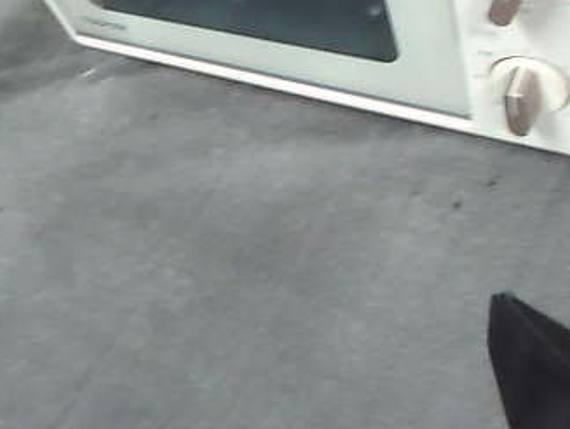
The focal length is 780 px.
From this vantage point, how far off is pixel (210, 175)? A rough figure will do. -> 49 centimeters.
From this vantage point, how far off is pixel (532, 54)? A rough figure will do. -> 35 centimeters.
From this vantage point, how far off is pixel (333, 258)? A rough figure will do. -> 44 centimeters.
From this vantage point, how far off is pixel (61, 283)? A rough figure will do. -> 48 centimeters.
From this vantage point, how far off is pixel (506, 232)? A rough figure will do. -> 42 centimeters.
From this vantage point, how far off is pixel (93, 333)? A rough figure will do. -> 46 centimeters.
